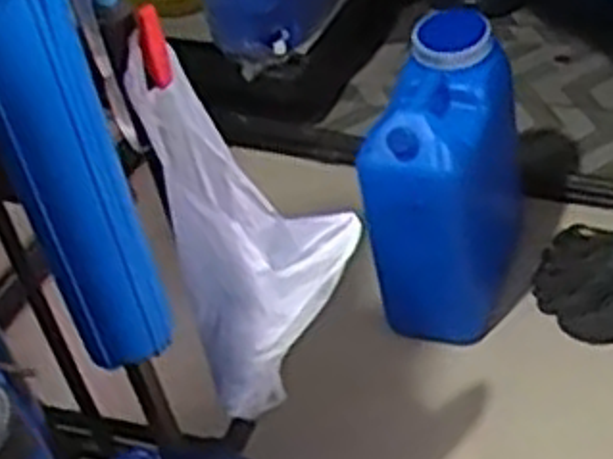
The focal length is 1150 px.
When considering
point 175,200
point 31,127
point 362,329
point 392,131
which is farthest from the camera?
point 362,329

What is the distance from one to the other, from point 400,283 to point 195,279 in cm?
45.9

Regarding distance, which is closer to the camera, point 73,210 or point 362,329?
point 73,210

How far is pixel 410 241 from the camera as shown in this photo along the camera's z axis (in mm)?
1709

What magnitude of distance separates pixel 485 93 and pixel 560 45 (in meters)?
0.798

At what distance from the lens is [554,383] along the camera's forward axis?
1.756m

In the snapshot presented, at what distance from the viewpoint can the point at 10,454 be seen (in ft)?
2.692

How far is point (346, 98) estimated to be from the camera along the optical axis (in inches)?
94.39

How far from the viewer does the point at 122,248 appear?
1.302m

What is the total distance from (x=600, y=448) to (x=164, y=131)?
2.669ft

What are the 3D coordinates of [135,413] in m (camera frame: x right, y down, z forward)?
(-0.246, 0.268, 1.732)

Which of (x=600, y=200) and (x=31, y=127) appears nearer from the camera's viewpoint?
(x=31, y=127)

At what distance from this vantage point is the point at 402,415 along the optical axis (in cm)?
181.1

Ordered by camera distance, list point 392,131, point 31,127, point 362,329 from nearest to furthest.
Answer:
point 31,127
point 392,131
point 362,329

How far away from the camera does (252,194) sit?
4.358 ft

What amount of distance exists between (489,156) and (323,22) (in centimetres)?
65.3

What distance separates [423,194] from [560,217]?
0.450 m

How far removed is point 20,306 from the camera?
2.069 m

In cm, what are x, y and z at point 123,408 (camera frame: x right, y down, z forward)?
(-26.5, 26.2, 174.9)

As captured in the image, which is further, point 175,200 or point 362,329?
point 362,329

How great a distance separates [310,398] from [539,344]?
37.0 cm

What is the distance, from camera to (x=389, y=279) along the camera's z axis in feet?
5.736

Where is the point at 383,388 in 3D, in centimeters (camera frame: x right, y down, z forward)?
(12.2, 25.0, 181.2)
